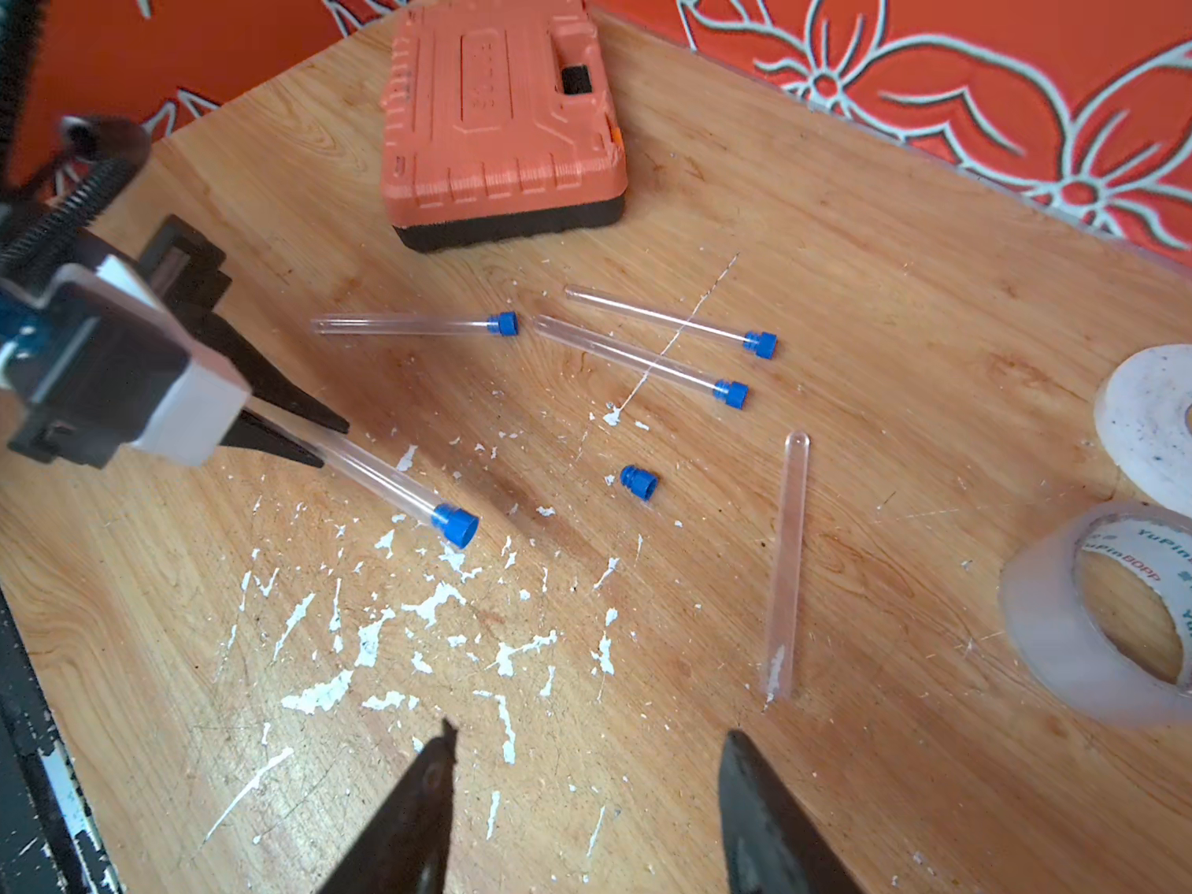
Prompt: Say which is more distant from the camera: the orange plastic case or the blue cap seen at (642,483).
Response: The orange plastic case

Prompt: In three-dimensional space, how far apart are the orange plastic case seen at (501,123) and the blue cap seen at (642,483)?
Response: About 30.3 centimetres

